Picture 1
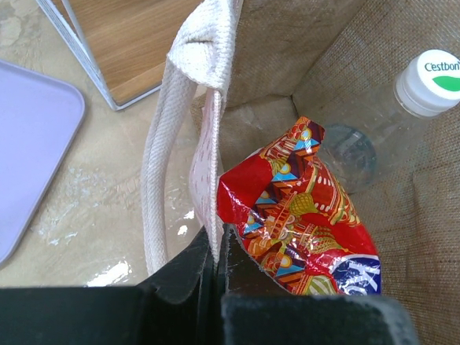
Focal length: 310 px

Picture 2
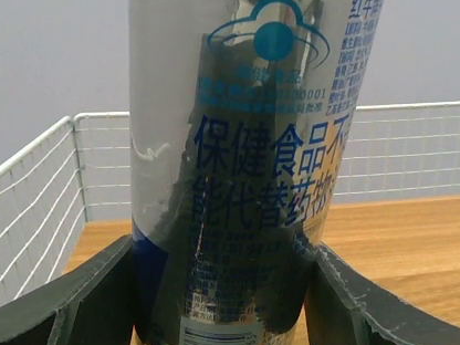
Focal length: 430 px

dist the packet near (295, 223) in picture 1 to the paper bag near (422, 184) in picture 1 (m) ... 0.10
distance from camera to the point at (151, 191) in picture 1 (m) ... 0.15
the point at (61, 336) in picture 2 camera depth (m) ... 0.07
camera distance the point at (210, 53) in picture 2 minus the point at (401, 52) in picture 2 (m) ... -0.33
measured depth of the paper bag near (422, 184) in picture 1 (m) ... 0.22
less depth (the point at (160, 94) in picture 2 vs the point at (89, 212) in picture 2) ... point at (160, 94) in picture 2
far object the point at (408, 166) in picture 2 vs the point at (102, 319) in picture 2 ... point at (408, 166) in picture 2
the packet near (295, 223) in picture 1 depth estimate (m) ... 0.23
